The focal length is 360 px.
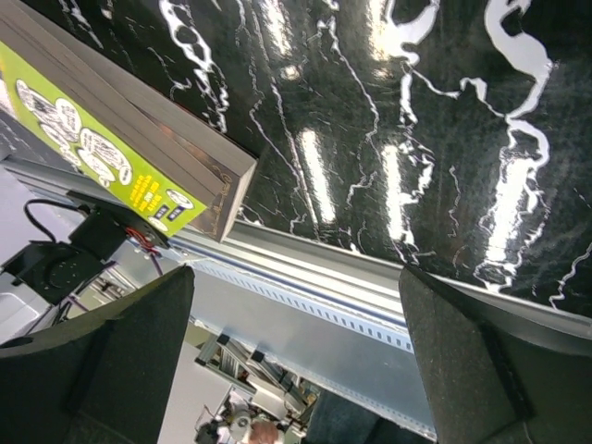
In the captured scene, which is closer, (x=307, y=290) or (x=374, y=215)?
(x=374, y=215)

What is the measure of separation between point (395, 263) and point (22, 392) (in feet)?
0.854

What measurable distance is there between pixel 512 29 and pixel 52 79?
255mm

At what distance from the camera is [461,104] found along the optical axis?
6.40 inches

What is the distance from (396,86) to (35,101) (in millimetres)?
257

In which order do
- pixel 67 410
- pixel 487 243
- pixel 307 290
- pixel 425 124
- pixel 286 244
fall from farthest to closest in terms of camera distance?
pixel 307 290
pixel 286 244
pixel 487 243
pixel 425 124
pixel 67 410

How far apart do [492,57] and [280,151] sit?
141 millimetres

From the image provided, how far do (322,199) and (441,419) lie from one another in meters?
0.182

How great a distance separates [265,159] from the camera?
0.265 m

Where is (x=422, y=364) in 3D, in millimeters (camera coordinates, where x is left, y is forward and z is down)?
(-42, 123, 47)

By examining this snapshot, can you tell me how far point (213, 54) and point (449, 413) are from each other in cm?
21.0

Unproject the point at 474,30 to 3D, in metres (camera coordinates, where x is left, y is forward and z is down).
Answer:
(-0.067, 0.137, -0.075)

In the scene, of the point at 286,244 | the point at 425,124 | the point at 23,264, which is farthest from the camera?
the point at 23,264

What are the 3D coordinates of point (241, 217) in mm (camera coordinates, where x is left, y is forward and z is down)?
(57, 358, -8)

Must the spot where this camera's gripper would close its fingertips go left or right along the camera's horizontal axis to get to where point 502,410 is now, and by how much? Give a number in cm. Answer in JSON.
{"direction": "right", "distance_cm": 4.4}

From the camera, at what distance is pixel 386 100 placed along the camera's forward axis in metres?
0.179

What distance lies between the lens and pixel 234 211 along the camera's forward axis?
1.061ft

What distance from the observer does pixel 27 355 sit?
0.062 metres

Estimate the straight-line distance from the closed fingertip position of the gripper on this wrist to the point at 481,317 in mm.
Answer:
76

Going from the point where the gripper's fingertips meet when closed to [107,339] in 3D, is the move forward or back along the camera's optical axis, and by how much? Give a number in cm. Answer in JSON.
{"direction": "back", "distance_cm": 6.4}

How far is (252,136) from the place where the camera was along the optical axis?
25.2 cm

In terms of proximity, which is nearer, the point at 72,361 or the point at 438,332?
the point at 72,361

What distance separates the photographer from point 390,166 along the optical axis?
0.212 metres

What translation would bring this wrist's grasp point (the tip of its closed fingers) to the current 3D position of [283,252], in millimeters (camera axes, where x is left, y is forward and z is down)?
(15, 230, 8)

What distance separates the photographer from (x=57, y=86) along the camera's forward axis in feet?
0.747

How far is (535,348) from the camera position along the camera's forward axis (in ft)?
0.214

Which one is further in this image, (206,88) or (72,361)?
(206,88)
